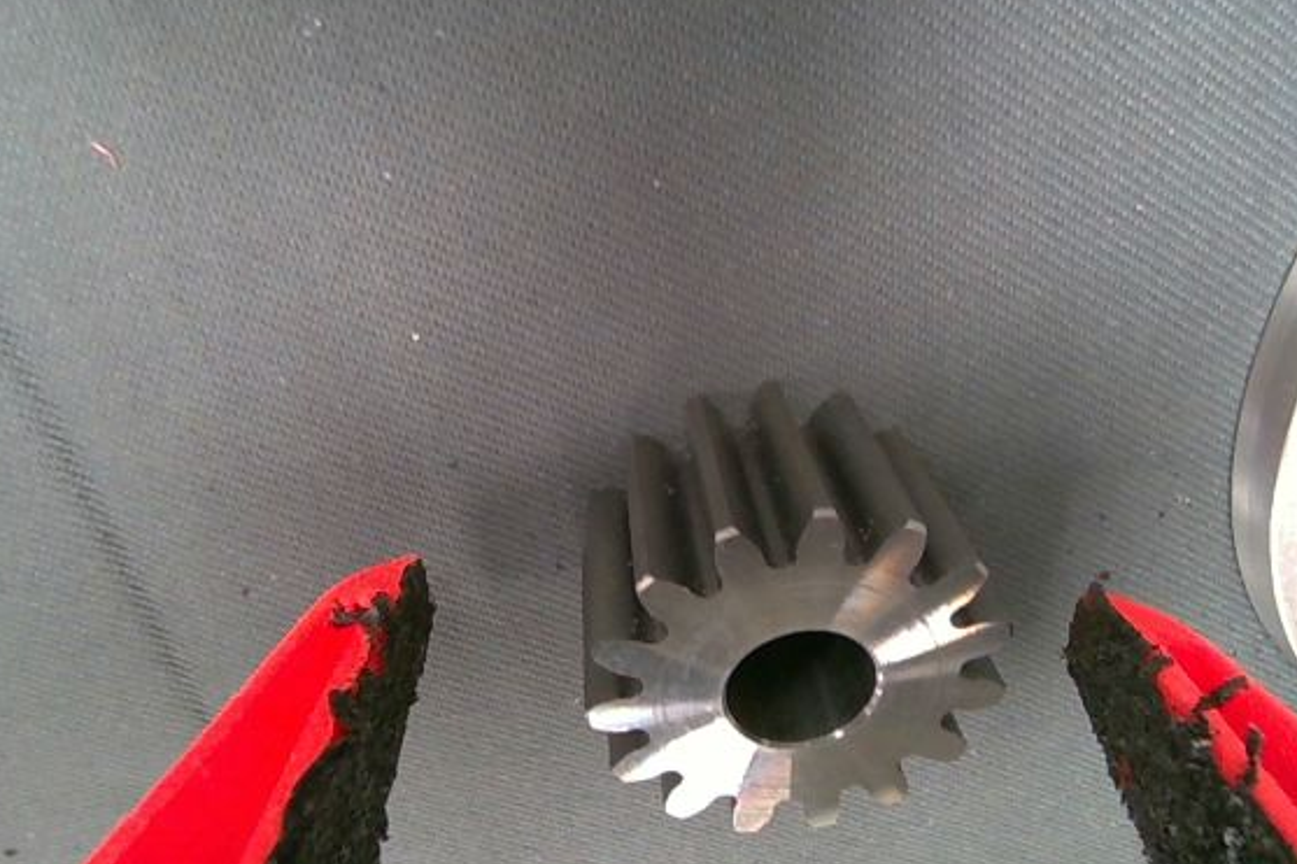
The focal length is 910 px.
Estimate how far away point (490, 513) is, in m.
0.11
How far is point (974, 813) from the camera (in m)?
0.14
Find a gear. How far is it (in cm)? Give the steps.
Location: (709, 625)
Edges: (585, 607), (979, 607)
Apparent span = 979 - 585 = 394 px
True span: about 3.9 cm
Distance from the camera = focal length * true span / apparent span = 910 * 3.9 / 394 = 9.0 cm
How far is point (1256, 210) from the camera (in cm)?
9.8
